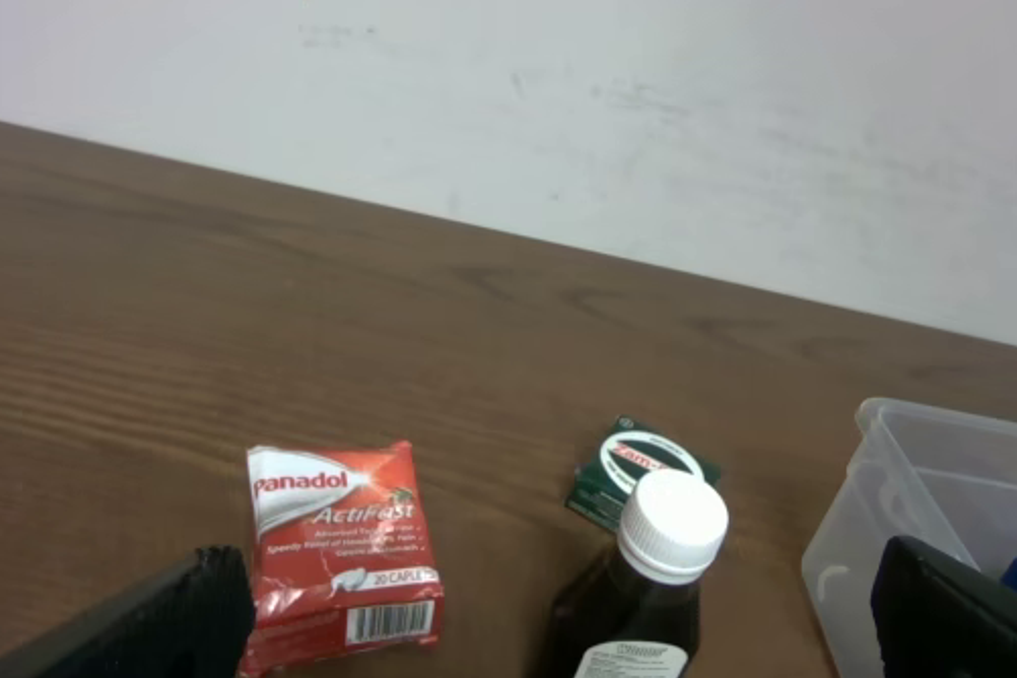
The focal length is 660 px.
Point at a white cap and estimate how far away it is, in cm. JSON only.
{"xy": [674, 512], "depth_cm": 19.5}
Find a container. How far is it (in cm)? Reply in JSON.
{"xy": [999, 490], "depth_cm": 31.3}
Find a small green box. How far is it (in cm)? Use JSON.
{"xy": [638, 451], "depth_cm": 34.9}
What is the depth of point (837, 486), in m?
0.409
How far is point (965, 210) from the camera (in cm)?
59.0
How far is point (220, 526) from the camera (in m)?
0.283
